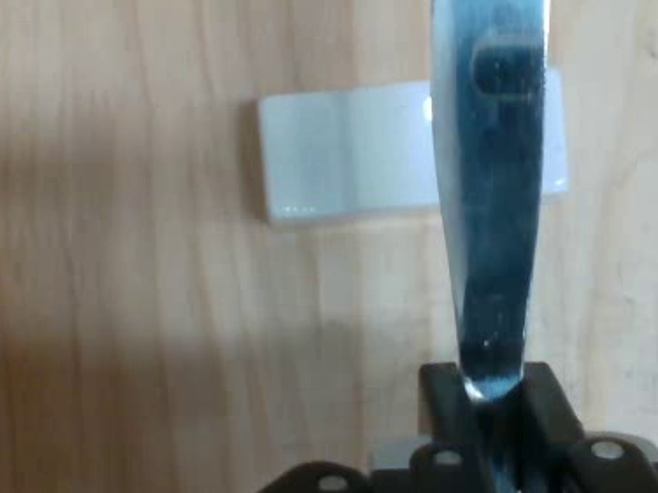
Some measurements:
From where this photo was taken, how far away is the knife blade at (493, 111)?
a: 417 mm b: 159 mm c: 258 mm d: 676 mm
b: 159 mm
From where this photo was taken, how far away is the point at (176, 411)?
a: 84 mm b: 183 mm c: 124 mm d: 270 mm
d: 270 mm
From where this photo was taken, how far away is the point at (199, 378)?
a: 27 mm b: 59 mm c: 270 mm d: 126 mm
c: 270 mm
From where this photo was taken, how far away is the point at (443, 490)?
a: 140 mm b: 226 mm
a: 140 mm
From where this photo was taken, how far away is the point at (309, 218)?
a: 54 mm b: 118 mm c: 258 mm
c: 258 mm
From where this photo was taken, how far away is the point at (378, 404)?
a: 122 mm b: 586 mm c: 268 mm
c: 268 mm
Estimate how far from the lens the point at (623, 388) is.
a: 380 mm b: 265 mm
b: 265 mm
